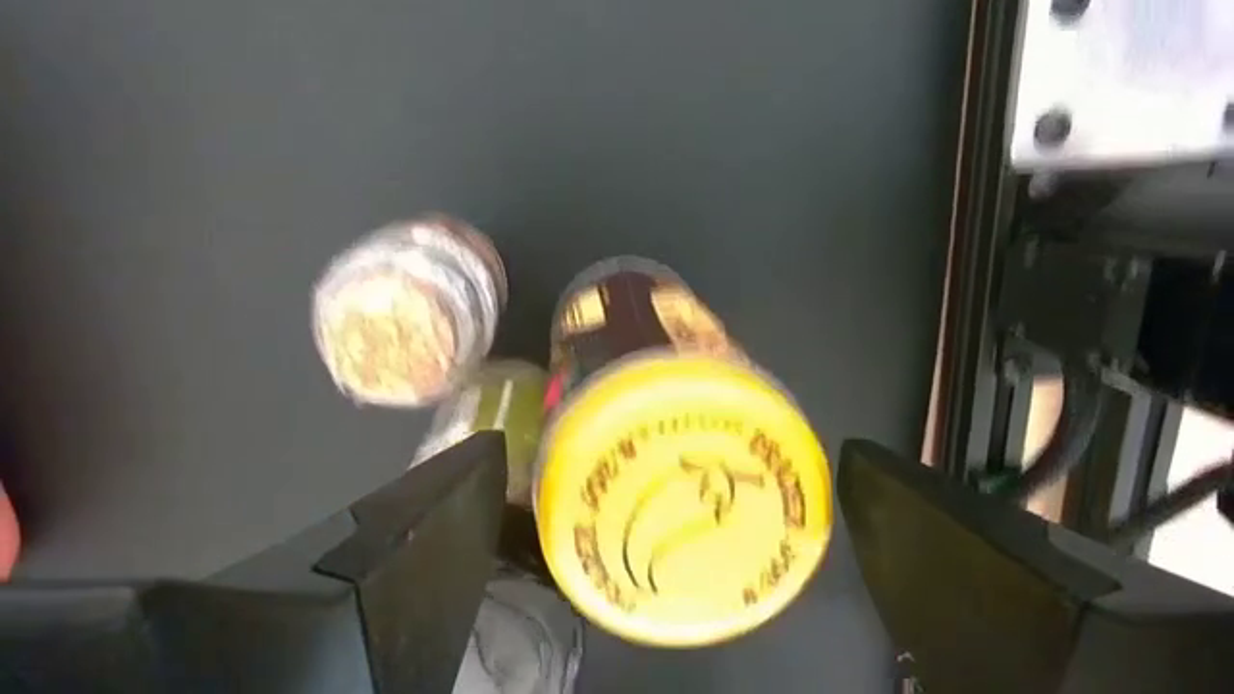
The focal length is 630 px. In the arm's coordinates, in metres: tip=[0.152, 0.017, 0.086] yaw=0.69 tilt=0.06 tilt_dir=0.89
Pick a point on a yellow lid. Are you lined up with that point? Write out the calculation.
Yellow lid: at (683, 504)
Spot straight below the gripper: (679, 455)
Error right in the image ≈ -0.001 m
Error up in the image ≈ 0.000 m
Image right, in the arm's axes = (cos(yaw), sin(yaw)) = (cos(0.69), sin(0.69)) = (0.771, 0.637)
Image up, in the arm's axes = (-sin(yaw), cos(yaw)) = (-0.637, 0.771)
Move = error right · image right + error up · image up = -0.001 · (0.771, 0.637) + 0.000 · (-0.637, 0.771) = (-0.001, -0.001) m
Target = tip + move = (0.152, 0.017) + (-0.001, -0.001) = (0.151, 0.016) m
Length of the move = √((-0.001)² + (-0.001)²) = 0.001 m
Lined up (within 0.02 m)? 0.001 < 0.02, so yes
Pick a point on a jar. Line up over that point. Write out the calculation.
Jar: at (409, 295)
Spot straight below the gripper: (679, 455)
Error right in the image ≈ -0.055 m
Error up in the image ≈ 0.018 m
Image right, in the arm's axes = (cos(yaw), sin(yaw)) = (cos(0.69), sin(0.69)) = (0.771, 0.637)
Image up, in the arm's axes = (-sin(yaw), cos(yaw)) = (-0.637, 0.771)
Move = error right · image right + error up · image up = -0.055 · (0.771, 0.637) + 0.018 · (-0.637, 0.771) = (-0.054, -0.021) m
Target = tip + move = (0.152, 0.017) + (-0.054, -0.021) = (0.098, -0.004) m
Length of the move = √((-0.054)² + (-0.021)²) = 0.058 m
Lined up already (within 0.02 m)? 0.058 ≥ 0.02, so no
